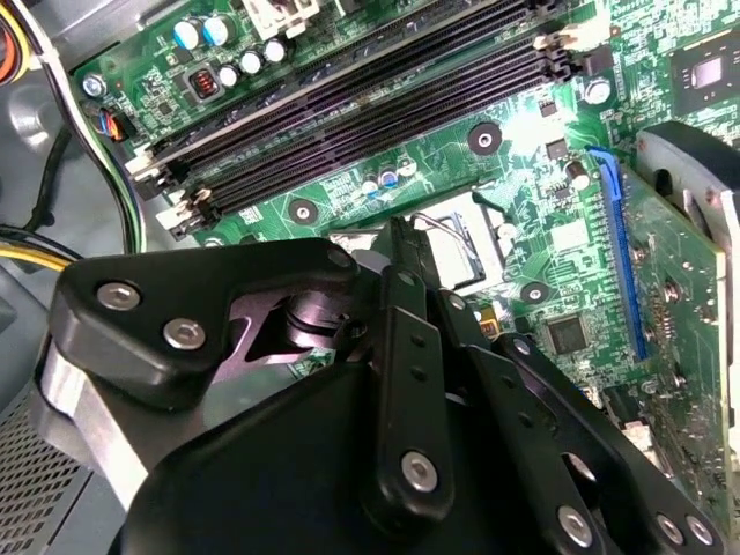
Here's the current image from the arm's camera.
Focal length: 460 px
The distance from the camera to the surface at column 44, row 126 is 182 mm.
The Euclidean distance from the surface at column 208, row 383 to the surface at column 44, row 126 measures 170 mm.
A string stretched from the surface at column 458, row 406 to the surface at column 345, row 135 would measure 106 mm.
